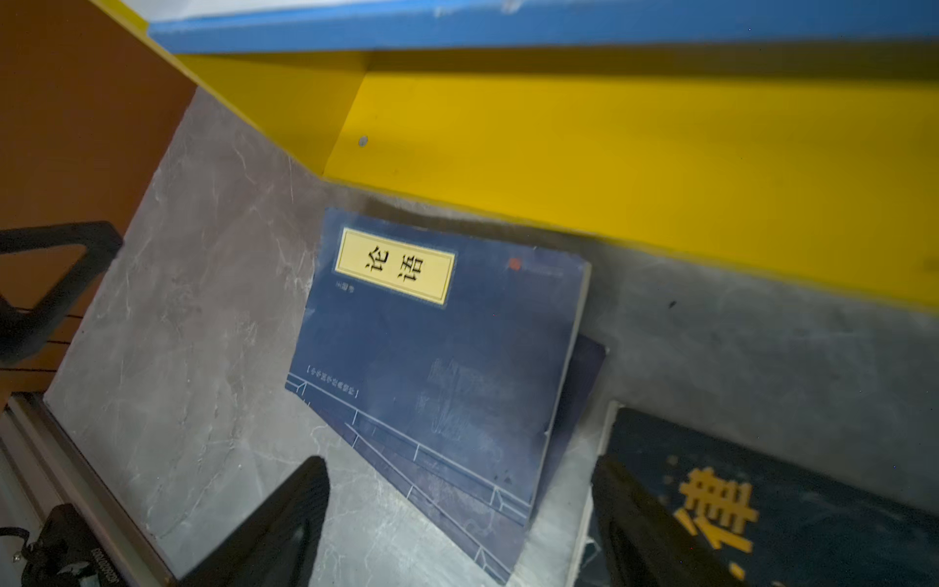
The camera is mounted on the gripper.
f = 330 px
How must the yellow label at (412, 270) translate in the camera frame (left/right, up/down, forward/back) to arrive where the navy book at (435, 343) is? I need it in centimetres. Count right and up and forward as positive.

[+1.6, -4.3, -1.7]

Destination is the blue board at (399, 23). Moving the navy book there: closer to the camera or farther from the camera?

closer

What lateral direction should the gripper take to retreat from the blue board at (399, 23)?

right

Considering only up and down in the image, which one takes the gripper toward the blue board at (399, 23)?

up

